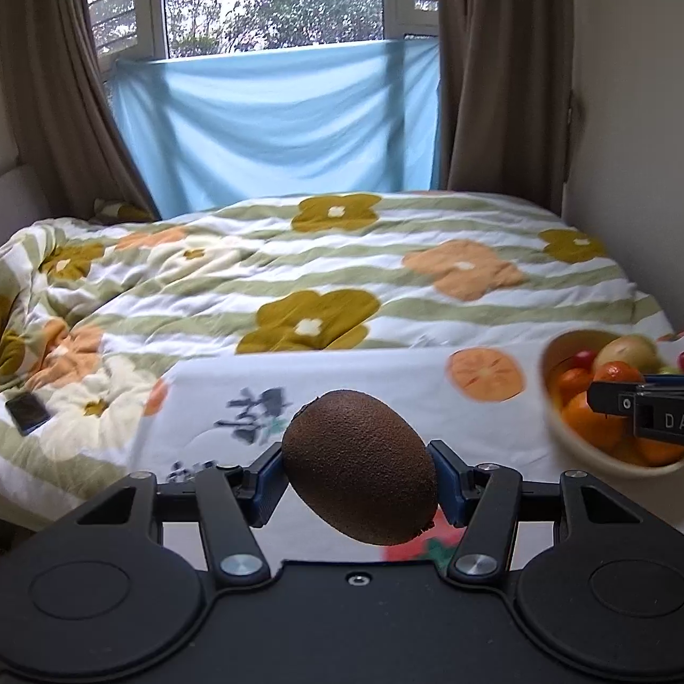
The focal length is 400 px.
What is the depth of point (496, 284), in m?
0.87
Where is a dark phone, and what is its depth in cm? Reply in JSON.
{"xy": [29, 413], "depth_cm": 60.8}
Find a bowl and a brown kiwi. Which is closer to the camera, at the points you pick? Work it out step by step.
Bowl: at (619, 463), depth ≈ 27.2 cm
Brown kiwi: at (355, 461), depth ≈ 12.0 cm
Depths: 12.0 < 27.2
Closer: brown kiwi
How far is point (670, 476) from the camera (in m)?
0.29
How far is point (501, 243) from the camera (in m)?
1.02
